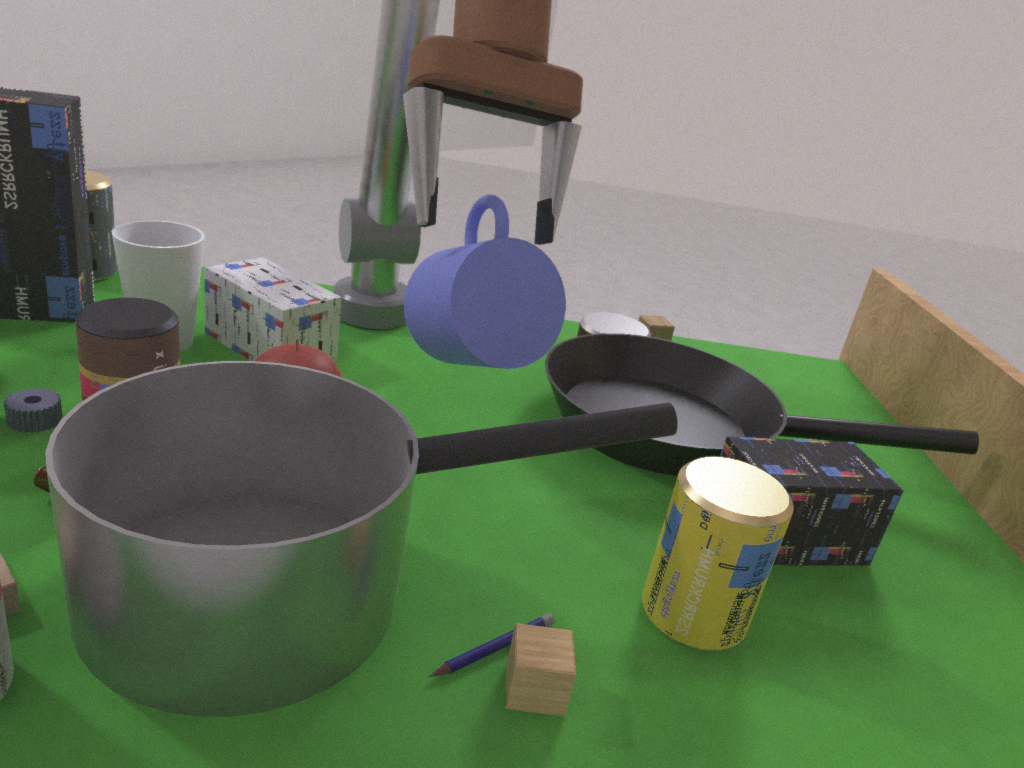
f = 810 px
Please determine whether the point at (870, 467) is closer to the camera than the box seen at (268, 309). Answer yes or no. Yes
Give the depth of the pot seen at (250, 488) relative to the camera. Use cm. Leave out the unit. 59.0
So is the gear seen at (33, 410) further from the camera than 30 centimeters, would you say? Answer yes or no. Yes
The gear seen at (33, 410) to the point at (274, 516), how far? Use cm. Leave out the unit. 21.7
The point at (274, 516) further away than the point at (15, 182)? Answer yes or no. No
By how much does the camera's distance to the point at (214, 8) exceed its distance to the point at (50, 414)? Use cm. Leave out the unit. 317.0
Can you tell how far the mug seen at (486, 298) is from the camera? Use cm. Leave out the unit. 55.4
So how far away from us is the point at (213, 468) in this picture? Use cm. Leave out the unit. 57.2
